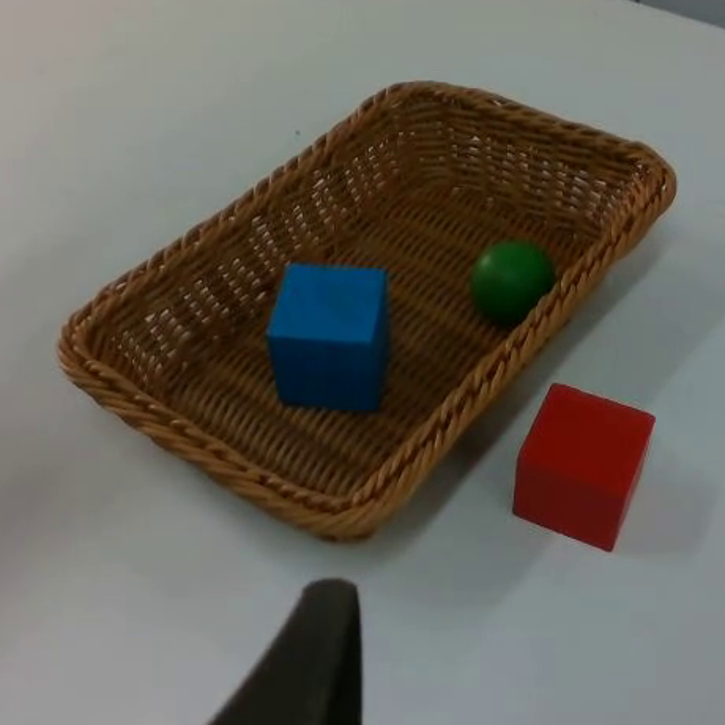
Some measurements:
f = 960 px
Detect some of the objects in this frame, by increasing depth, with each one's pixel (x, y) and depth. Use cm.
red cube: [582, 456]; 42.0 cm
blue cube: [328, 330]; 44.6 cm
green ball: [509, 278]; 48.8 cm
brown wicker basket: [421, 177]; 60.1 cm

